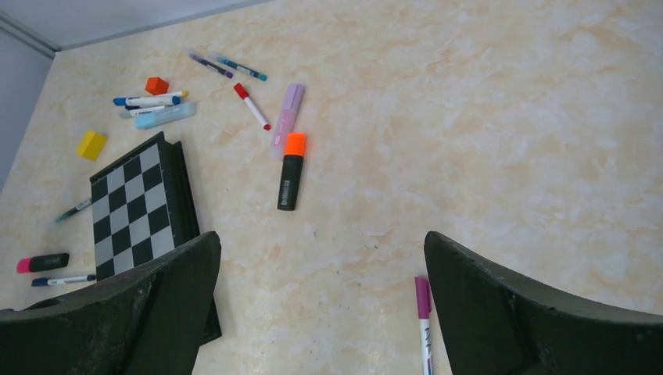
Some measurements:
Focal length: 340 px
[request] In this image, is the pen at x=424, y=308 less than 10 cm from the tips of the fingers? Yes or no?
[reply] No
[request] The orange cap at x=295, y=144: left or right of the hand?
[reply] Left
[request] what's the side-to-side gap from the fingers to the chessboard at x=144, y=210
In centimetres, please.
[reply] Left by 26.6 cm
[request] Along the approach vector, what's the offset from the TCP to the orange cap at x=295, y=144, in centimetres?
[reply] 25.9 cm
[request] Along the direction of approach, how far does the chessboard at x=144, y=210 lie ahead of the tips, in centimetres?
[reply] 21.0 cm
